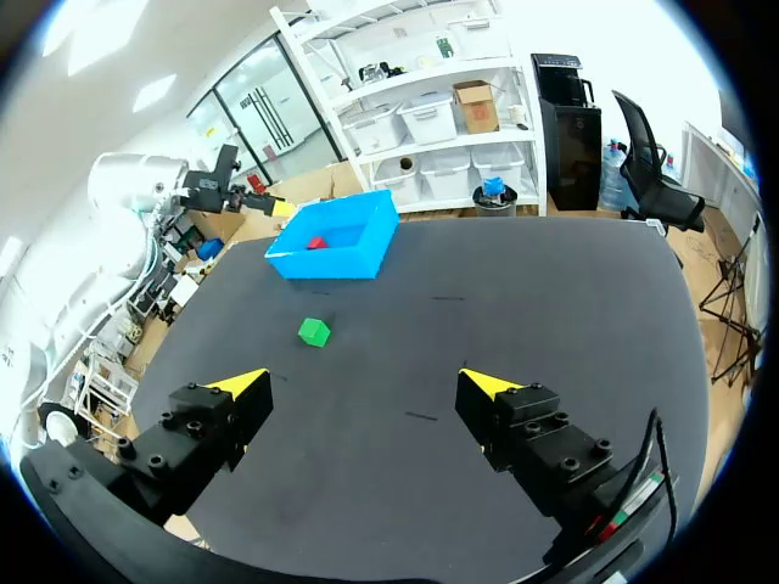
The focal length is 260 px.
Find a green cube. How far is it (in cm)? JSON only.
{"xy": [314, 331], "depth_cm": 35.1}
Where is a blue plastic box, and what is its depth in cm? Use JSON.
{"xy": [347, 218], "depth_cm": 54.2}
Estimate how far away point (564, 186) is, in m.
1.188
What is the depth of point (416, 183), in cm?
151.5
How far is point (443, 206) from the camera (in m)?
1.528
